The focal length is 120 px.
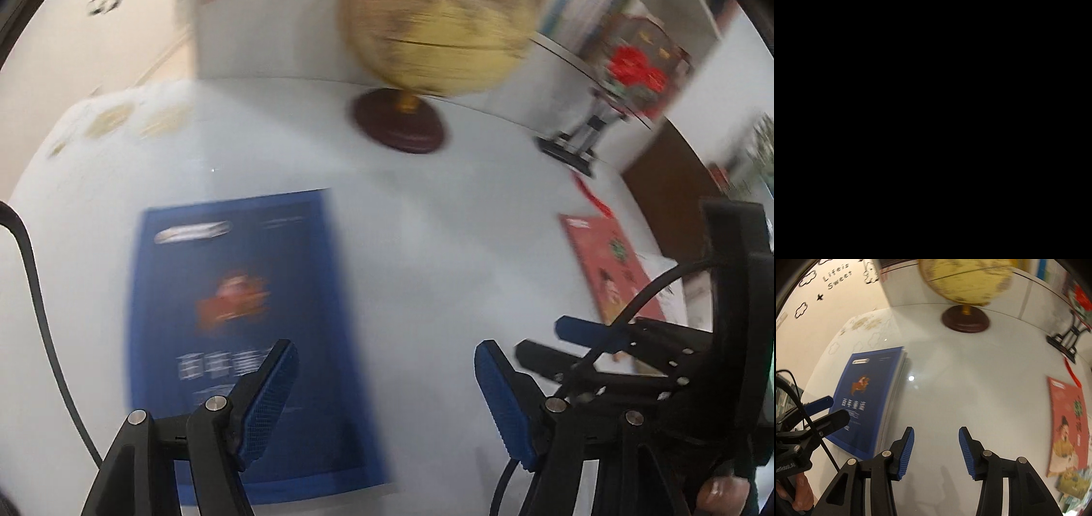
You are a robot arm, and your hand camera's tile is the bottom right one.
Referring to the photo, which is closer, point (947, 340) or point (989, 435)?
point (989, 435)

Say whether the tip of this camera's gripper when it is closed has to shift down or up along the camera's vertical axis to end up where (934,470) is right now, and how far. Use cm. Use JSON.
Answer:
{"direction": "down", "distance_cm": 6.6}

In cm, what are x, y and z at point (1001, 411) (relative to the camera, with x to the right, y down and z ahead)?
(10.6, 1.9, 17.2)

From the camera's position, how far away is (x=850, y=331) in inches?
13.23

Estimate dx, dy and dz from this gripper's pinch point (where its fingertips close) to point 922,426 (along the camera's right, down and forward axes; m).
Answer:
(-0.020, 0.005, 0.051)

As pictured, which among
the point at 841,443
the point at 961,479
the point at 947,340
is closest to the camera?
the point at 961,479

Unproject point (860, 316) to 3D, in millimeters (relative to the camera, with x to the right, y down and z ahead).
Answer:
(-338, -375, 378)

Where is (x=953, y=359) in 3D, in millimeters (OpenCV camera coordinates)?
(35, -75, 218)

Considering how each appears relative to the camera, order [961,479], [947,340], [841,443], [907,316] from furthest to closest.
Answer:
[907,316] → [947,340] → [841,443] → [961,479]

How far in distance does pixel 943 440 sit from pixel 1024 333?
0.340 m

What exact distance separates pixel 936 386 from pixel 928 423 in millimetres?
63

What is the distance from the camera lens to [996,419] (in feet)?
0.555

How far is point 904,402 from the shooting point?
19.8 centimetres

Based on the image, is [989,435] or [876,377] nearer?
[989,435]

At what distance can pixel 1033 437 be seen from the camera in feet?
0.477

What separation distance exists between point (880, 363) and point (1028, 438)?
30.1cm

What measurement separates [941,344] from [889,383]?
13.4 centimetres

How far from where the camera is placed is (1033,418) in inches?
6.24

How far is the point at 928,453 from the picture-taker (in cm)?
16.4

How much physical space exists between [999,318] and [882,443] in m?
0.417

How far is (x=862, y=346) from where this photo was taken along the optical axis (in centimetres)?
27.6

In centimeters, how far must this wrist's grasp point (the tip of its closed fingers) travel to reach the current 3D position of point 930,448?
5.2

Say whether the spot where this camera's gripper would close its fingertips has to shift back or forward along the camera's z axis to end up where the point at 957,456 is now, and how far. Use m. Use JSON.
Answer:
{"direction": "forward", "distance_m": 0.029}

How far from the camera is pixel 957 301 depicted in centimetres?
21.6

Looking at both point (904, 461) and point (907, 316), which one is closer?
point (904, 461)

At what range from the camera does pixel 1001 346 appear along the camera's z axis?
0.220 metres

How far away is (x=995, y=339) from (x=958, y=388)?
157 mm
